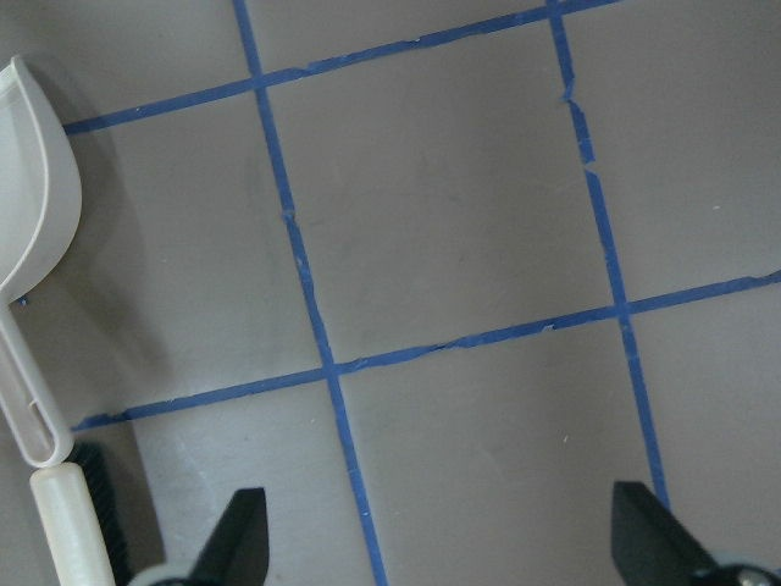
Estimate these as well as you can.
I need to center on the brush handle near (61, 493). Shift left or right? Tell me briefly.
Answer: Looks like left.
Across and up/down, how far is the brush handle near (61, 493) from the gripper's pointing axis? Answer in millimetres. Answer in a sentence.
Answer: Shift 262 mm left and 122 mm down.
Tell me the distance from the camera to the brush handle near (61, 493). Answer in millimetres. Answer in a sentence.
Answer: It's 425 mm away.
